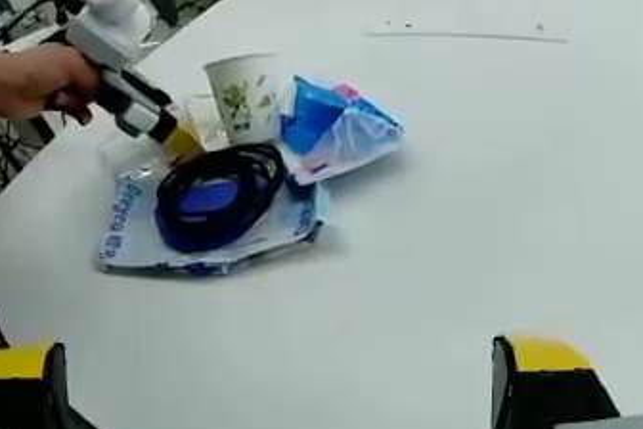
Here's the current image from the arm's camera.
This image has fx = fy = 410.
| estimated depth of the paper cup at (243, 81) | 35.0 centimeters |
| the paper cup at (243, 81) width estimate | 5.5 centimeters |
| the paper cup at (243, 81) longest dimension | 7.9 centimeters |
